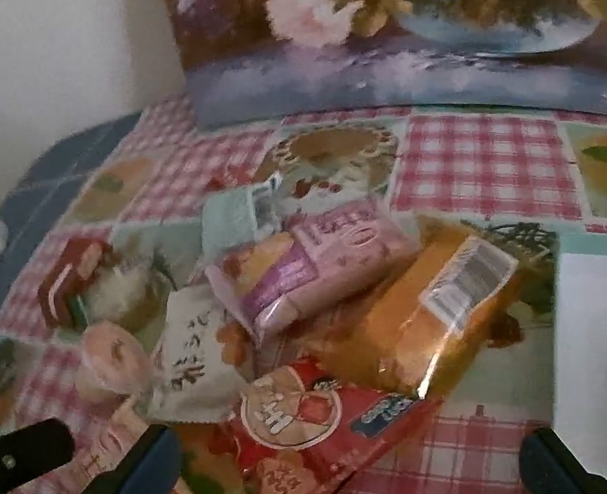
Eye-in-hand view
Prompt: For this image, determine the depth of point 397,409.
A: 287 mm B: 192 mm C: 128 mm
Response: C

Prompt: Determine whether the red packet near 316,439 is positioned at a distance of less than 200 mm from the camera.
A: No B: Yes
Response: B

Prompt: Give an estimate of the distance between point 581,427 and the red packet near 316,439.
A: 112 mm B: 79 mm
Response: A

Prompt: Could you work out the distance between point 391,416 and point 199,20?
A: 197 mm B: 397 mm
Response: B

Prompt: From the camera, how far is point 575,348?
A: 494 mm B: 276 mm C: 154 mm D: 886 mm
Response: C

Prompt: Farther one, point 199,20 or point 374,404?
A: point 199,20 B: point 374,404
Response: A

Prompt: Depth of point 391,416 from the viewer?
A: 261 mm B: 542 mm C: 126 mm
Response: C

